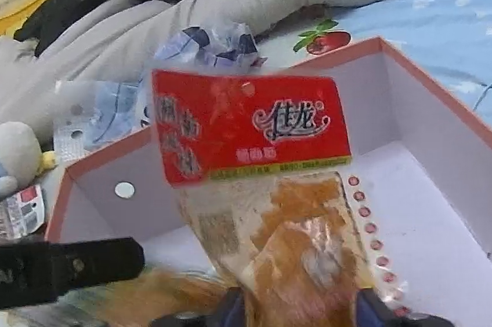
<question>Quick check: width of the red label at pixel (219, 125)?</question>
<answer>0.038 m</answer>
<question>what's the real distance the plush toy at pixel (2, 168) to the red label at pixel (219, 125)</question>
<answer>0.536 m</answer>
